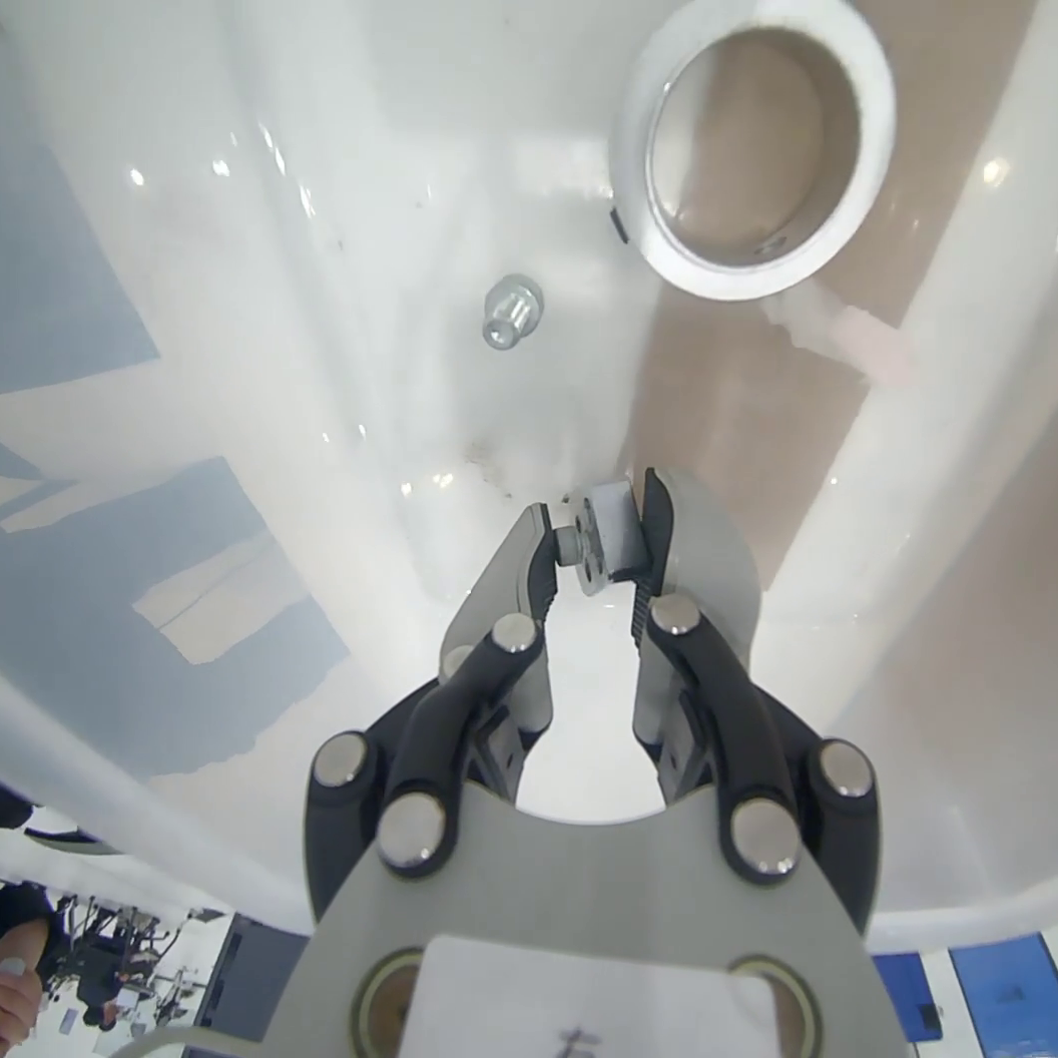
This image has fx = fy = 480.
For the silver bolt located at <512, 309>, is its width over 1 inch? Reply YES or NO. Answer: NO.
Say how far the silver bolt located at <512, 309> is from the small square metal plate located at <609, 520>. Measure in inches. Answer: 2
